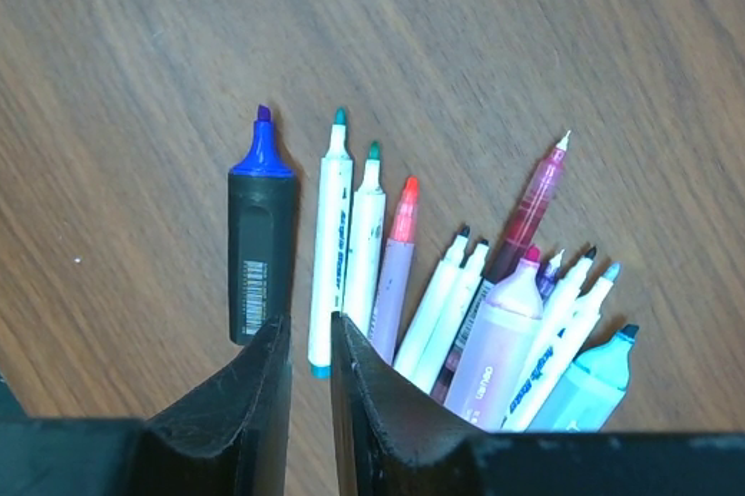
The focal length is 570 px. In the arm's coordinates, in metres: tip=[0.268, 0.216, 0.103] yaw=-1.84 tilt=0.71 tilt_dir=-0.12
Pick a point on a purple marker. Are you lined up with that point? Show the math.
Purple marker: pixel (399, 248)
Spot straight below the gripper: (336, 267)
Offset right in the picture ~ 0.025 m
Offset up in the picture ~ 0.008 m
Picture right, in the arm's axes = (cos(yaw), sin(yaw)) = (cos(-1.84), sin(-1.84)) = (-0.266, -0.964)
Picture up, in the arm's axes = (-sin(yaw), cos(yaw)) = (0.964, -0.266)
Move = offset right * picture right + offset up * picture up = 0.025 * (-0.266, -0.964) + 0.008 * (0.964, -0.266) = (0.001, -0.026) m
New position = tip + move = (0.268, 0.216) + (0.001, -0.026) = (0.269, 0.190) m
Distance to move = sqrt(0.001**2 + (-0.026)**2) = 0.026 m
Lined up (within 0.02 m)? 0.026 >= 0.02, so no
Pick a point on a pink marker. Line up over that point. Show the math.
Pink marker: pixel (500, 339)
Spot straight below the gripper: (336, 267)
Offset right in the picture ~ 0.063 m
Offset up in the picture ~ -0.023 m
Picture right, in the arm's axes = (cos(yaw), sin(yaw)) = (cos(-1.84), sin(-1.84)) = (-0.266, -0.964)
Picture up, in the arm's axes = (-sin(yaw), cos(yaw)) = (0.964, -0.266)
Move = offset right * picture right + offset up * picture up = 0.063 * (-0.266, -0.964) + (-0.023) * (0.964, -0.266) = (-0.039, -0.055) m
New position = tip + move = (0.268, 0.216) + (-0.039, -0.055) = (0.229, 0.161) m
Distance to move = sqrt((-0.039)**2 + (-0.055)**2) = 0.067 m
Lined up before moving (within 0.02 m)? 0.067 >= 0.02, so no
